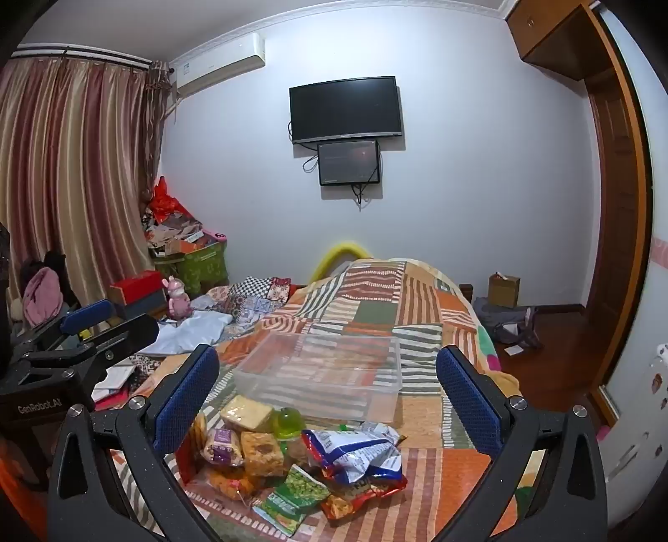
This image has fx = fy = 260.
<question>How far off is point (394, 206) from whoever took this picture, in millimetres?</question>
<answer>Its depth is about 1635 millimetres.</answer>
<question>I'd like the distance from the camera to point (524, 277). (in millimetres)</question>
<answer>1542 millimetres.</answer>
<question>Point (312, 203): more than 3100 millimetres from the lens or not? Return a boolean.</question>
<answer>false</answer>
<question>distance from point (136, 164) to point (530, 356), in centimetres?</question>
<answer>Approximately 326.3 centimetres.</answer>
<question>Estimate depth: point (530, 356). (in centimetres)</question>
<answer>120.1 centimetres.</answer>
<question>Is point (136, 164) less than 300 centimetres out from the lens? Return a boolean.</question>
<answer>true</answer>
